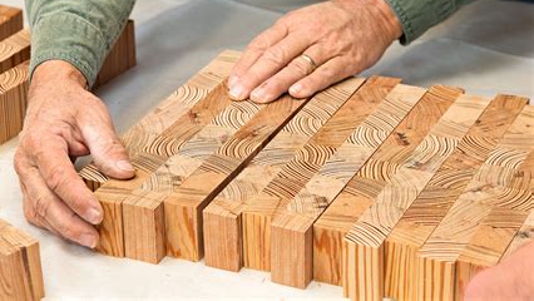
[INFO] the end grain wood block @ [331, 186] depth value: 1.71 m
